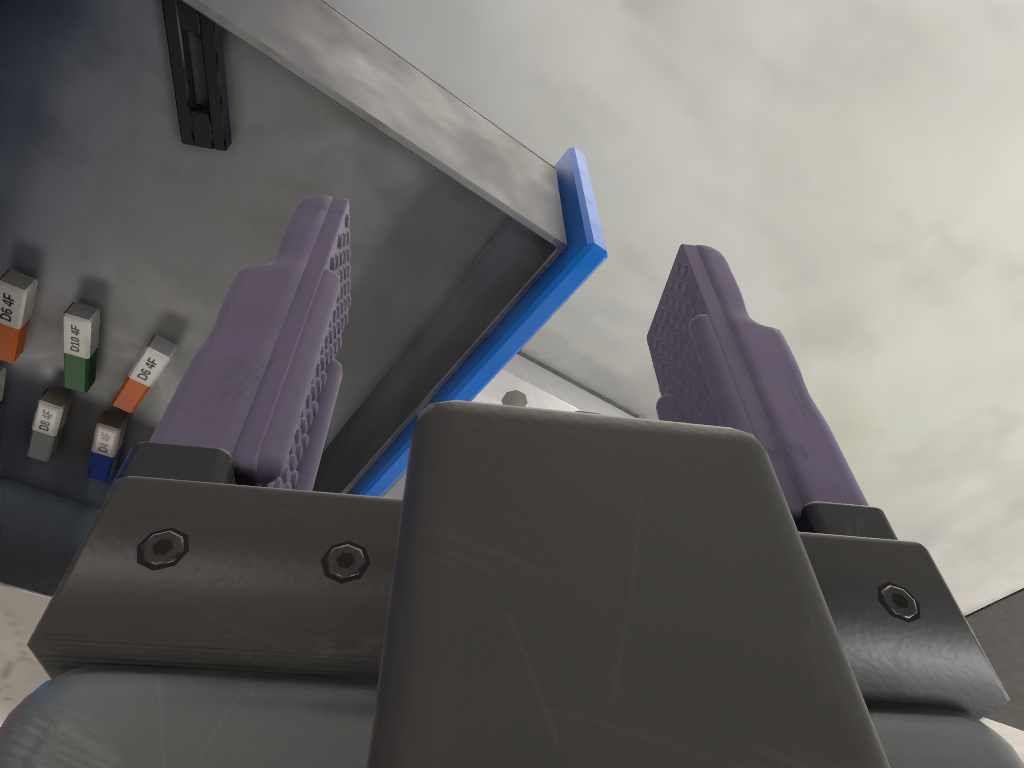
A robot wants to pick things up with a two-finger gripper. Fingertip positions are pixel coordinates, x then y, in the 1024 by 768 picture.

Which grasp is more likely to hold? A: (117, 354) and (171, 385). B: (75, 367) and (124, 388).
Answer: A

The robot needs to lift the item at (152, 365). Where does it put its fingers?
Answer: [[121, 358], [168, 381]]

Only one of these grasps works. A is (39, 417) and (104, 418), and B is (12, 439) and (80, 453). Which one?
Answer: B

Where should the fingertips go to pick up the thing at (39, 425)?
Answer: [[27, 413], [76, 429]]

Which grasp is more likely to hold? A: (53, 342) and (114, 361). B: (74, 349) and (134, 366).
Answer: A

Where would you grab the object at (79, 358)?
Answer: [[56, 337], [111, 353]]

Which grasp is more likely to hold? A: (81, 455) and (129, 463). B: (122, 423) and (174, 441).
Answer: A

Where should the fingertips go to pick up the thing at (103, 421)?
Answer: [[86, 436], [133, 449]]

